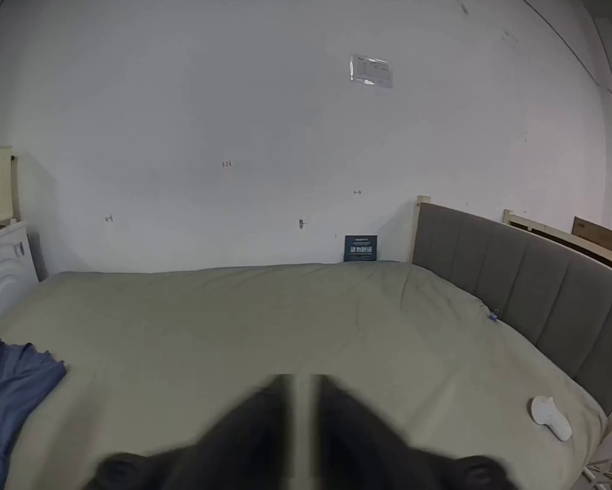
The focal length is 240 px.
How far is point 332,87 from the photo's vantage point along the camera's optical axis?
997 mm

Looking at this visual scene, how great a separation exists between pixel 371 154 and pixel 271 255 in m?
0.692

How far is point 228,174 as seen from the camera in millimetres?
1029

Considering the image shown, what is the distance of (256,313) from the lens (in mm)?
697

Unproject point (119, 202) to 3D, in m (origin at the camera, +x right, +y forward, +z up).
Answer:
(-0.903, 0.956, 0.230)

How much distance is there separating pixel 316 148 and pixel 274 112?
251 millimetres

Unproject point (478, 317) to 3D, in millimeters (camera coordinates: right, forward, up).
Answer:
(539, 611, -209)

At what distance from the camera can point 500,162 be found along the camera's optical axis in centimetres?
123.8

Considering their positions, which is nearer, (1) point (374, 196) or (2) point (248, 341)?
(2) point (248, 341)

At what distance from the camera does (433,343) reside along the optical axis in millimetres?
539

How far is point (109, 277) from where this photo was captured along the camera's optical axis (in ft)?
3.011

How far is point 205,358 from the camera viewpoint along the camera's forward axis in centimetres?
48.9

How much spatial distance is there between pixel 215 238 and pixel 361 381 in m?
0.901

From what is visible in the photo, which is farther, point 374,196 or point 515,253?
point 374,196

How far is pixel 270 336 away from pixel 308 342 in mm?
99

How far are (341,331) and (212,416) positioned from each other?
383 millimetres

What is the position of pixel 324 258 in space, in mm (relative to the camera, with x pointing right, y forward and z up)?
(92, 1215, -68)

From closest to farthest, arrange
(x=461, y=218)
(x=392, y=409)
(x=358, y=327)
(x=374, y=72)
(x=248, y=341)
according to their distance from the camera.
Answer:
(x=392, y=409) < (x=248, y=341) < (x=358, y=327) < (x=461, y=218) < (x=374, y=72)

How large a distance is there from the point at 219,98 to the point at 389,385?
120.9cm

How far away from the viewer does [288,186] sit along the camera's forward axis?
3.585 feet

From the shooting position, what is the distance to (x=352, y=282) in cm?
92.6

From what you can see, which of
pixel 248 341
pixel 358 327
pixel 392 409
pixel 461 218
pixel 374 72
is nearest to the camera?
pixel 392 409

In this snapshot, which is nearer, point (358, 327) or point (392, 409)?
point (392, 409)
